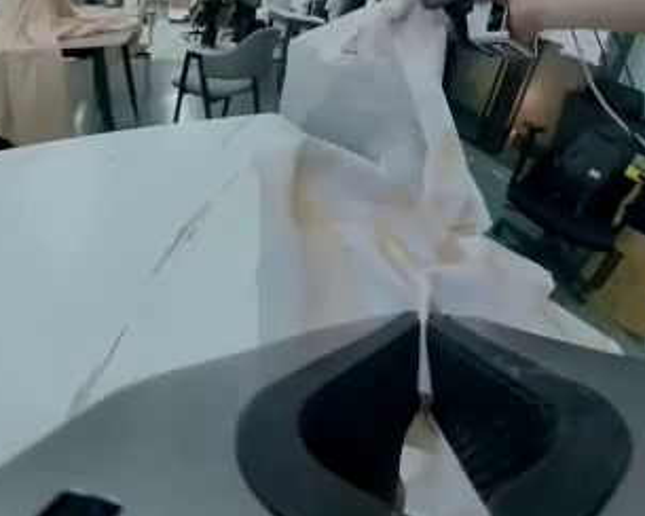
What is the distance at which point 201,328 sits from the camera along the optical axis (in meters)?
0.264

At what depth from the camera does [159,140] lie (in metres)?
0.462

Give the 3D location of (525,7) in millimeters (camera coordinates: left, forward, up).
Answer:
(-186, 198, 235)

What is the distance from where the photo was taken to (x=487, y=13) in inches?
9.11

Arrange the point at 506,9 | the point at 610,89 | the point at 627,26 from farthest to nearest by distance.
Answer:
the point at 610,89 → the point at 506,9 → the point at 627,26

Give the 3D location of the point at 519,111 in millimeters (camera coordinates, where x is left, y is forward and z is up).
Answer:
(-1669, 2176, 1218)

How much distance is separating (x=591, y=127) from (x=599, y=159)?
0.631ft

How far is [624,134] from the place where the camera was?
0.979 meters

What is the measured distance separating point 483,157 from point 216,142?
2.689 meters

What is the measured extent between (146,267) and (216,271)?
2.51 inches

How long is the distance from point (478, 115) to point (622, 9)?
2.932 metres

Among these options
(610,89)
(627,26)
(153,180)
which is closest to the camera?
(627,26)

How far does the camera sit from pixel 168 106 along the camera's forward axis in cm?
231.0

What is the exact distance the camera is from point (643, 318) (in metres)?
1.095

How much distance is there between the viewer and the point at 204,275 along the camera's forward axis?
0.984ft

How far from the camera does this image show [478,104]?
249.2 cm

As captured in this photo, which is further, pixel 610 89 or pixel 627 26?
pixel 610 89

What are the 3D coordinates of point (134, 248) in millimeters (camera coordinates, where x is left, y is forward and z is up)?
(181, 309, 2)

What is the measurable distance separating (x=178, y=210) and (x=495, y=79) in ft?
9.592

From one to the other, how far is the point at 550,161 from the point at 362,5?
272.7 centimetres

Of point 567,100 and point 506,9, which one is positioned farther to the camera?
point 567,100

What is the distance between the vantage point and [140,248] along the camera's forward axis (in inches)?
12.24

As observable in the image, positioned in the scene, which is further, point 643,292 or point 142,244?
point 643,292
